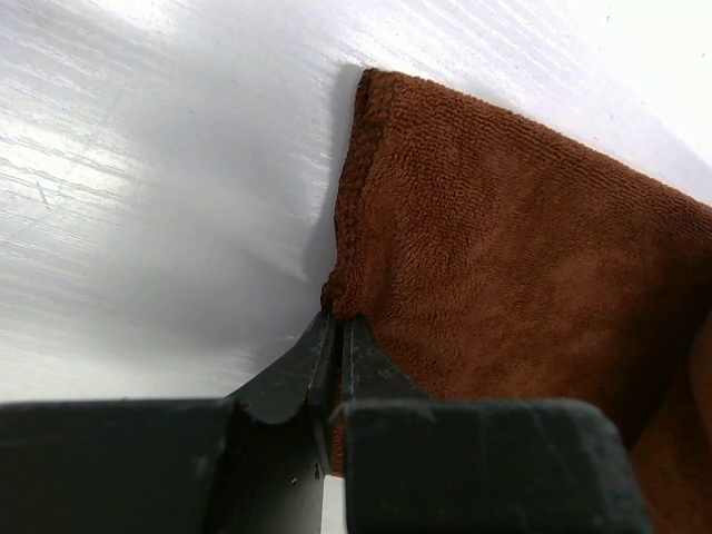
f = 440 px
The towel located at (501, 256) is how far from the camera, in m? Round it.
0.15m.
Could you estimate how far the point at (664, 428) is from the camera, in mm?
207mm.
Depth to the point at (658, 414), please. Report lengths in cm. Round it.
21cm.
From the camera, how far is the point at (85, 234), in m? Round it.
0.11m.
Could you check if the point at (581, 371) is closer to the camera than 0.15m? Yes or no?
No.
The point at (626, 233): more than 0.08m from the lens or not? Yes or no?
Yes.
